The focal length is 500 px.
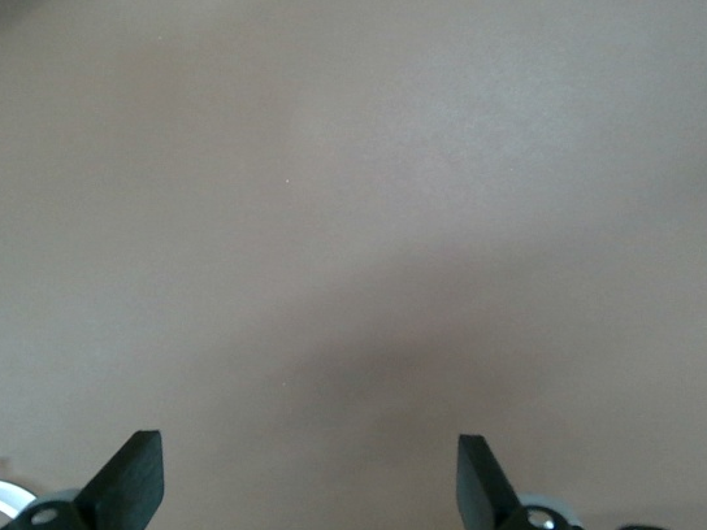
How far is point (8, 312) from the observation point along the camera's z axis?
0.46 metres

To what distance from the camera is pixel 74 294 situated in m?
0.44

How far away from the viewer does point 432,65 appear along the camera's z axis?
14.34 inches

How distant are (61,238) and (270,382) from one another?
8.88 inches

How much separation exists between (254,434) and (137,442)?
307 mm

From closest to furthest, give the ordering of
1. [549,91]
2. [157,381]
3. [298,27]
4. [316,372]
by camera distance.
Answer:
[549,91] < [298,27] < [316,372] < [157,381]

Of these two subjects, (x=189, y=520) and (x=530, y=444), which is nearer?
(x=530, y=444)

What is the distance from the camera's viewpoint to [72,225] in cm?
43.5

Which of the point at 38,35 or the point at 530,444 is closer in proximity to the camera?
the point at 530,444

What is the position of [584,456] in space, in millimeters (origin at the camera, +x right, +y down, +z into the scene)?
(175, 145, 380)

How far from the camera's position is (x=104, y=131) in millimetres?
418

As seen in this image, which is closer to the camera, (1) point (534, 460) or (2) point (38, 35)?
(1) point (534, 460)

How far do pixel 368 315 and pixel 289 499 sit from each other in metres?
0.18

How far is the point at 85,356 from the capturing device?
45.0cm

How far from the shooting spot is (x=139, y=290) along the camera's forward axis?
0.43 m

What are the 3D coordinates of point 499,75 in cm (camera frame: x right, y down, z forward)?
(10.4, -13.5, 35.7)

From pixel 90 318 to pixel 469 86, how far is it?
373 millimetres

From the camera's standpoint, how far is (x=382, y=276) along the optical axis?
391 mm

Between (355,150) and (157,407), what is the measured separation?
0.928 ft

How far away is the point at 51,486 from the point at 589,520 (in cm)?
48.1

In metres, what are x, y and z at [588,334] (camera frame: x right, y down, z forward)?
(0.172, 0.051, 0.369)

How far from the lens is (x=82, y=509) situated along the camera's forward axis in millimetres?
113

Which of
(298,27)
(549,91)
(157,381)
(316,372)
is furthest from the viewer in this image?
(157,381)
